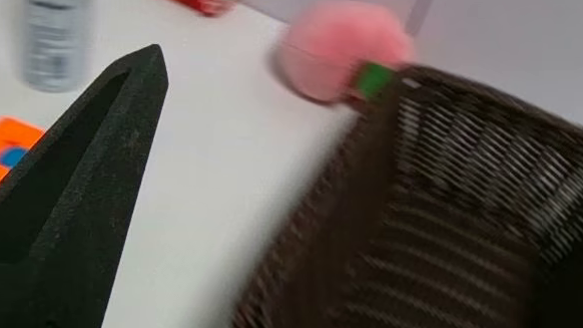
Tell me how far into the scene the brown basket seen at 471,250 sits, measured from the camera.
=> About 497 millimetres.
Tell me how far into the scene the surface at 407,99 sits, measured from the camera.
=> About 495 millimetres.
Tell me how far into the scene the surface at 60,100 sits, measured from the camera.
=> About 525 millimetres.
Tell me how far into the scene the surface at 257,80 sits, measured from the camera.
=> About 610 millimetres.
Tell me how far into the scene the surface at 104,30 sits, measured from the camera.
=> About 610 millimetres.
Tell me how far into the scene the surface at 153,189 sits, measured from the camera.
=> About 482 millimetres.
